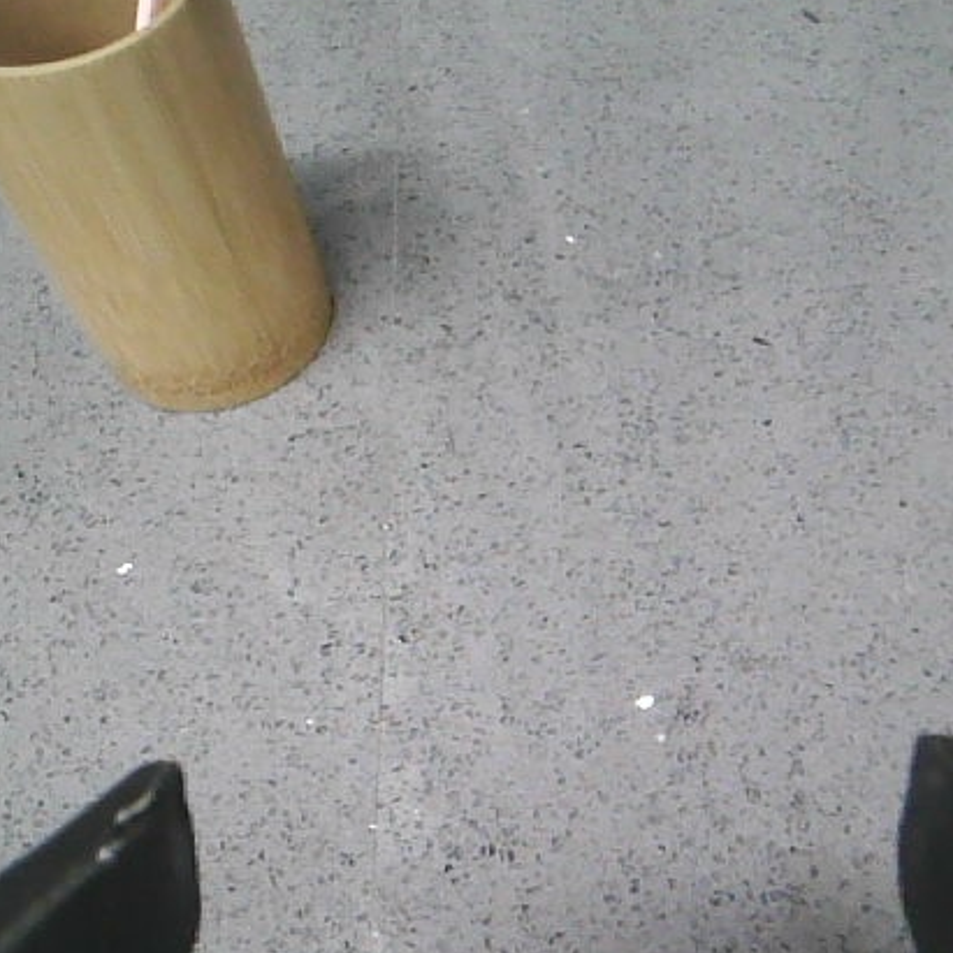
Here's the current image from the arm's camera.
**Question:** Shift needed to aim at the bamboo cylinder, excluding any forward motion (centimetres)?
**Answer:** left by 10.6, up by 5.9

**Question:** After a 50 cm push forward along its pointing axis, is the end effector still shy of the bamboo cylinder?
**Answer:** No

